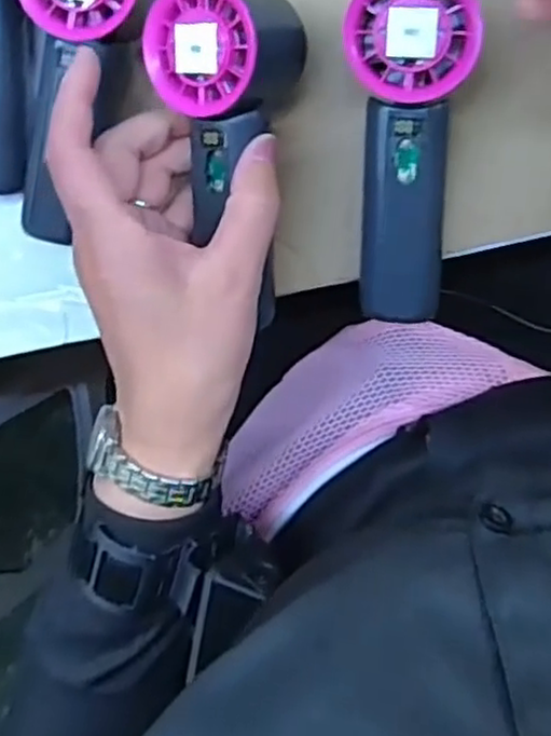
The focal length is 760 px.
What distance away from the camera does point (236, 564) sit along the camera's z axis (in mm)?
346

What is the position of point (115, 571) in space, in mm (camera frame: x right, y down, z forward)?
(-66, 80, 341)

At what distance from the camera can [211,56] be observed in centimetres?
29.8

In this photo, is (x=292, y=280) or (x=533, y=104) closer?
(x=533, y=104)

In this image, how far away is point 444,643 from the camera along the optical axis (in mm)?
234

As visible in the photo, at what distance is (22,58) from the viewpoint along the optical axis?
0.357 m

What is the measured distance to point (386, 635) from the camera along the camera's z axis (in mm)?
239

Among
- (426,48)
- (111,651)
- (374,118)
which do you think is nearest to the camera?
(426,48)

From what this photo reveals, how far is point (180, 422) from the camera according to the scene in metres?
0.318

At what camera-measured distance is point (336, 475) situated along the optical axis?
1.344 feet

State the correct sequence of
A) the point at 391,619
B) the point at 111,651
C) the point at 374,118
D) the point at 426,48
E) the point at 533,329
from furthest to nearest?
the point at 533,329 → the point at 111,651 → the point at 374,118 → the point at 426,48 → the point at 391,619

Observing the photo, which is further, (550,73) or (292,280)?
(292,280)

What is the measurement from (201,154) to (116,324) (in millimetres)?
85

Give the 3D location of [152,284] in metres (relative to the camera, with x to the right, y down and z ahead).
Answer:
(-0.049, -0.035, 0.303)

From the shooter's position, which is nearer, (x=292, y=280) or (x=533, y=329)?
(x=292, y=280)

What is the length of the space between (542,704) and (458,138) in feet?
0.787

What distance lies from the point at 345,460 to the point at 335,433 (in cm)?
1.5

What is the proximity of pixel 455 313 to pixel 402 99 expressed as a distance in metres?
0.177

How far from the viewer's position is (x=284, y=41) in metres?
0.320

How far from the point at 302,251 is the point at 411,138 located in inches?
3.55

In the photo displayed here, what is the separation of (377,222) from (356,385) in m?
0.117

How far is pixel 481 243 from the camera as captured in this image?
0.370m

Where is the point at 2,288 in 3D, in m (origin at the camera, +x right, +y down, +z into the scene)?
(-0.147, -0.045, 0.413)
